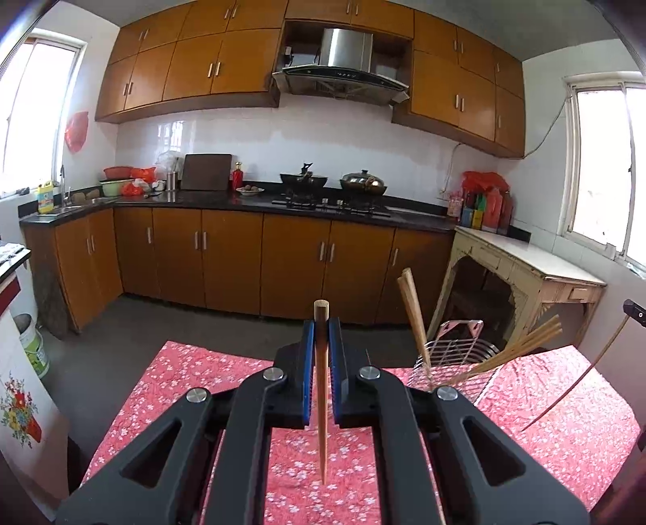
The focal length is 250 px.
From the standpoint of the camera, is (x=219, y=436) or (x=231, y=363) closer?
(x=219, y=436)

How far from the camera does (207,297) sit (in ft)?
4.86

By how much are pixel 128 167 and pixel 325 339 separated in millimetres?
2200

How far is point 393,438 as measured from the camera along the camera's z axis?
0.163ft

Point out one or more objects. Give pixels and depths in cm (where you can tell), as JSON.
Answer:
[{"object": "cloth-covered counter", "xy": [194, 376], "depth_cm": 35.3}, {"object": "wire rack", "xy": [456, 355]}]

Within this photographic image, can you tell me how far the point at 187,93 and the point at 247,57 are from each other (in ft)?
1.51

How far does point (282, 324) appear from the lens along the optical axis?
1561 millimetres

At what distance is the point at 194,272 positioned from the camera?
1.41m

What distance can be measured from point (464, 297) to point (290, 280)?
1008mm

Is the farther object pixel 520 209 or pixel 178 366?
pixel 520 209

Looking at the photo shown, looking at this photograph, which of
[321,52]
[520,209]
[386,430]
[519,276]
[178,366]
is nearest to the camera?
[386,430]

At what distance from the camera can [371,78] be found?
3.832 ft

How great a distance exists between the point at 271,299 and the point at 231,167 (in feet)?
3.45

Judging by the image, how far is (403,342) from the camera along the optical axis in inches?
58.91

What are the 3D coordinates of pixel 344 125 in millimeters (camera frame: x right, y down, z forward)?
(163, -1023, 1663)

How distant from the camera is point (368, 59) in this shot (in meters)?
1.23

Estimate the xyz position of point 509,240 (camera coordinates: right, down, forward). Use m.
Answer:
(1.156, -0.134, 1.222)

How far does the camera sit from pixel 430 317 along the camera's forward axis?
161.1 centimetres
